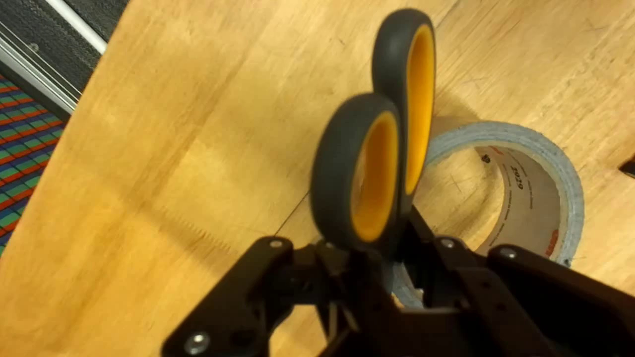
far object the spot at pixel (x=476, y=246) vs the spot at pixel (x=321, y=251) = the spot at pixel (x=476, y=246)
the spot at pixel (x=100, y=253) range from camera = 25.2 cm
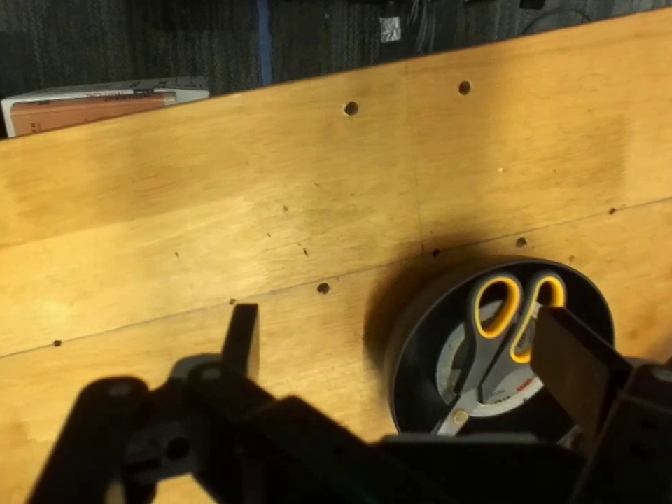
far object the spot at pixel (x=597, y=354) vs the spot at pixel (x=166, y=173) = the spot at pixel (x=166, y=173)
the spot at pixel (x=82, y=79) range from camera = 109.1 cm
